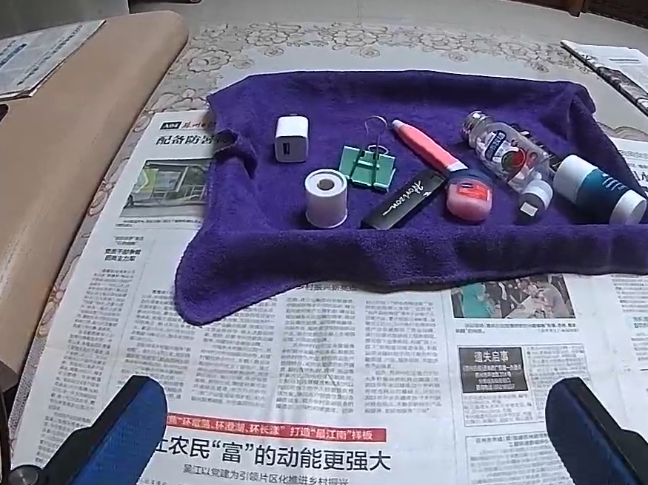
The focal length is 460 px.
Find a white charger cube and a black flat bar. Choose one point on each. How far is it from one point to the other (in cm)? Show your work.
White charger cube: pixel (290, 139), depth: about 35.0 cm
Black flat bar: pixel (406, 199), depth: about 32.6 cm
Offset in the image plane: about 10.2 cm
Depth offset = 35.0 - 32.6 = 2.4 cm
Distance = sqrt(offset in the image plane^2 + depth offset^2) = sqrt(10.2^2 + 2.4^2) = 10.5 cm
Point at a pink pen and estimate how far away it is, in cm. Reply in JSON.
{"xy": [427, 146], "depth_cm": 36.6}
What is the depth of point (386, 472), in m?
0.219
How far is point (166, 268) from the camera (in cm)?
29.6
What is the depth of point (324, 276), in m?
0.290
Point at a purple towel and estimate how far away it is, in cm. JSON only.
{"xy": [423, 248], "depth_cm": 27.8}
